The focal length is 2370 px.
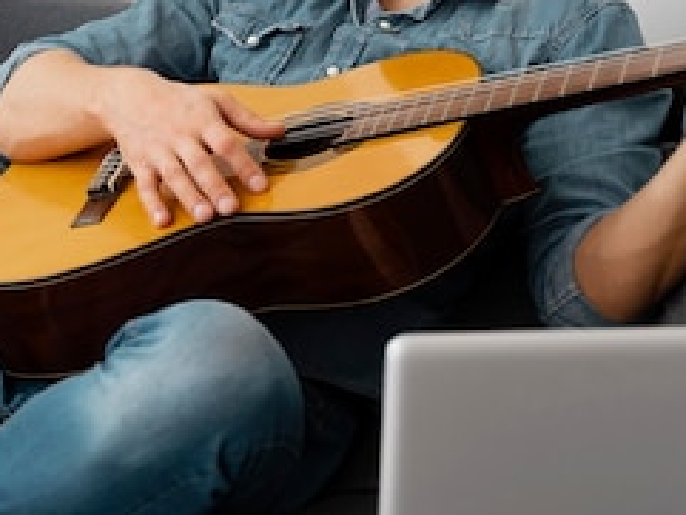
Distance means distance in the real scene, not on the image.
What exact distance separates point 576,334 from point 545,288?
0.66 m

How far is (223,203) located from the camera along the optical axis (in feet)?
7.00

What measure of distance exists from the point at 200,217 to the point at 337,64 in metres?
0.42

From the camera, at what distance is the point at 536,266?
2.31m

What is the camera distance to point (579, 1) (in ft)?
7.86

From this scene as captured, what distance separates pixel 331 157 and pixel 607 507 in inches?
24.7

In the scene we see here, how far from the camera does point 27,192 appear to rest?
2363 millimetres

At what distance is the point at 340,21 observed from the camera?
254 cm

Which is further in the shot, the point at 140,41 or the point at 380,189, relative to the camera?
the point at 140,41

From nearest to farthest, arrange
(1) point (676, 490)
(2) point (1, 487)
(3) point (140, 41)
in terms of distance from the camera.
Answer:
1. (1) point (676, 490)
2. (2) point (1, 487)
3. (3) point (140, 41)

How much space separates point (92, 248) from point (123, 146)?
0.13m

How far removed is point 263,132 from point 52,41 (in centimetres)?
47

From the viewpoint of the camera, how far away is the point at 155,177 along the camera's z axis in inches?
86.7

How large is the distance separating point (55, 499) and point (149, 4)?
83 cm

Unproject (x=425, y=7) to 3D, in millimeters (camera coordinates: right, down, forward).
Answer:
(87, -262, 2482)

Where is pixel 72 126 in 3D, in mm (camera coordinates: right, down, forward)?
(-275, -133, 2397)

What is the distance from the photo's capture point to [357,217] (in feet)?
6.92

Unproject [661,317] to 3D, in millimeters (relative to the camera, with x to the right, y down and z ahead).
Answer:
(293, 55, 2208)

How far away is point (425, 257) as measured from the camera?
2174mm

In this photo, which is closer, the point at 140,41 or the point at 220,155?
the point at 220,155

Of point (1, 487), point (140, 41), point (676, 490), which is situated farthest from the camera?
point (140, 41)

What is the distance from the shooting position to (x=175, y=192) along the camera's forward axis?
7.09 feet
